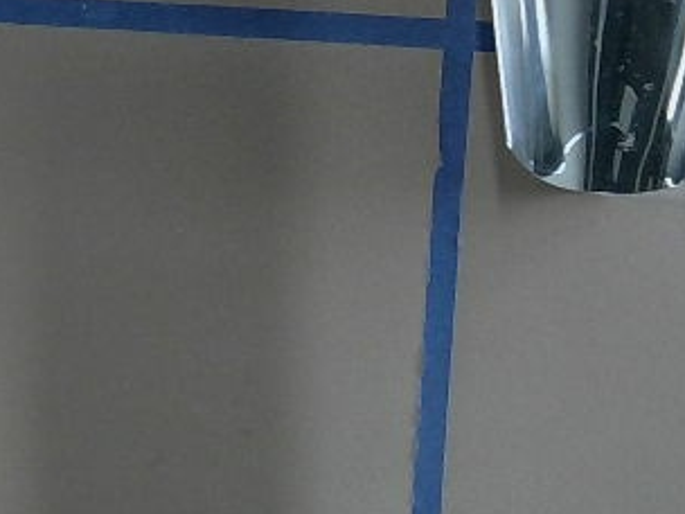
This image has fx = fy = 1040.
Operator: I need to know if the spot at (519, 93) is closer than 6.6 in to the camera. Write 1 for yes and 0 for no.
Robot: 0
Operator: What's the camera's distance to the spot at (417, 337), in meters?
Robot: 0.351 m
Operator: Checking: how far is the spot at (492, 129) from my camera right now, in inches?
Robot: 13.5 in
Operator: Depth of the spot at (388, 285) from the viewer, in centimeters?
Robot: 35.0 cm
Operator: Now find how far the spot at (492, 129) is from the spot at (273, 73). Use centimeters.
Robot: 7.5 cm
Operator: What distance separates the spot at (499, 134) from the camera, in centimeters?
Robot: 34.3 cm
